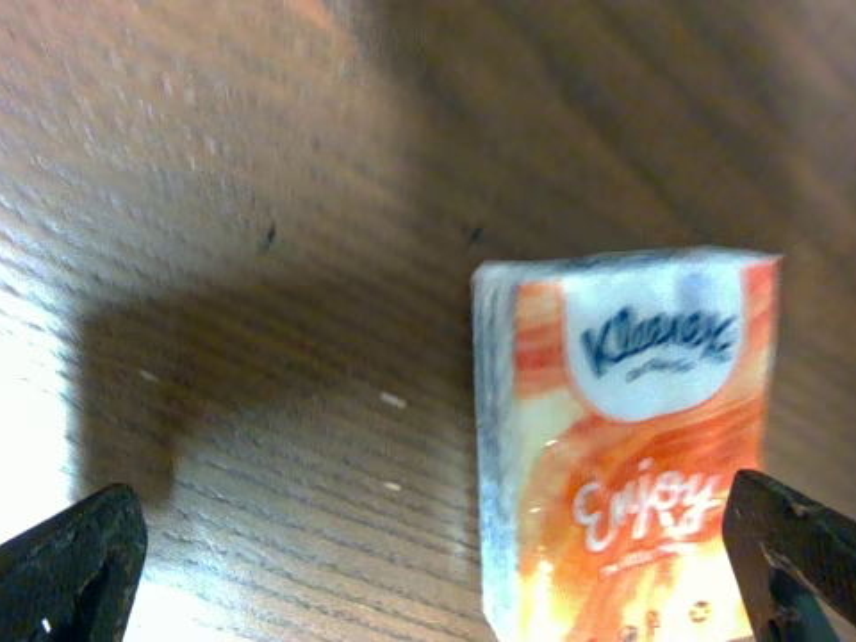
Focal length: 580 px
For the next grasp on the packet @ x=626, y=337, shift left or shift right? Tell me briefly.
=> right
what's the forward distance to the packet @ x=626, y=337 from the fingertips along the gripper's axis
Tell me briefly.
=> 0.5 inches along the approach axis.
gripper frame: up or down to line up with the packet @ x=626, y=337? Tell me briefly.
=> Move the gripper up.
